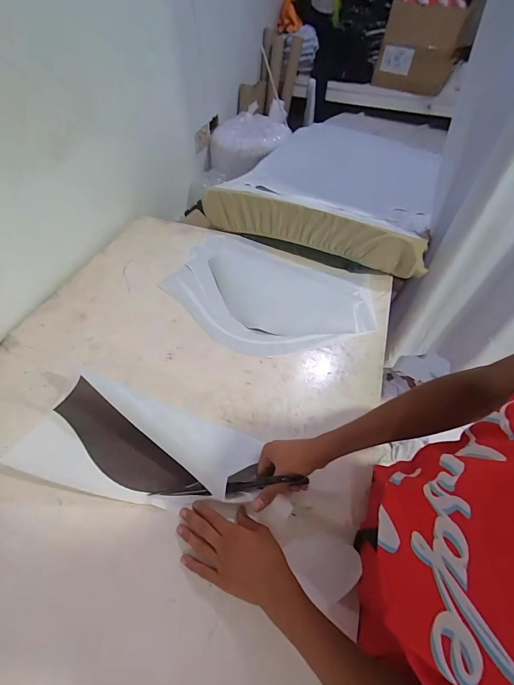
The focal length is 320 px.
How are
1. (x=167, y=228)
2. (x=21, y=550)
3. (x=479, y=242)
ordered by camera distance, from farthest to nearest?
(x=167, y=228) → (x=479, y=242) → (x=21, y=550)

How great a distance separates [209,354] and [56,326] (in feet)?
1.178

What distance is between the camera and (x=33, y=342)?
2.254ft

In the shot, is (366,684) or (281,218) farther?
(281,218)

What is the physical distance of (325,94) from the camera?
171.0 centimetres

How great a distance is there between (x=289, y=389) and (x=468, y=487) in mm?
376

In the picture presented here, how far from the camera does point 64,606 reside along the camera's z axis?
0.417m

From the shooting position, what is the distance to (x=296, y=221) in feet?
2.778

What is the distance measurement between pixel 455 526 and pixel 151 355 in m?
0.577

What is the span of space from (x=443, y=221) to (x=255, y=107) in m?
0.931

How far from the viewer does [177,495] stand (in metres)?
0.500

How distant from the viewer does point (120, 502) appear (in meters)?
0.496

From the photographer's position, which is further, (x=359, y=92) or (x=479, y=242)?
(x=359, y=92)

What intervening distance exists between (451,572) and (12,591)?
1.744 ft

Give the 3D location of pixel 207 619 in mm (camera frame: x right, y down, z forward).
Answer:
(-66, 366, 420)

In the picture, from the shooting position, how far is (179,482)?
50.9cm

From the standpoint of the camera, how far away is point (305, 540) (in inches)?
18.66

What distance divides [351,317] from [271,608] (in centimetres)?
57.0

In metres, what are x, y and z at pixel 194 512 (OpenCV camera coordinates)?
(-0.093, 0.254, 0.474)

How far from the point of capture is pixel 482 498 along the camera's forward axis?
0.859 ft

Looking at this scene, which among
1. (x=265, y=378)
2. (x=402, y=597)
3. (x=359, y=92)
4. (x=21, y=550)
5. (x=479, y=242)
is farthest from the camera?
(x=359, y=92)

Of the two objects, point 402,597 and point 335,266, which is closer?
point 402,597

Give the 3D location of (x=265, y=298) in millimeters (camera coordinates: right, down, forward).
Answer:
(22, -110, 788)
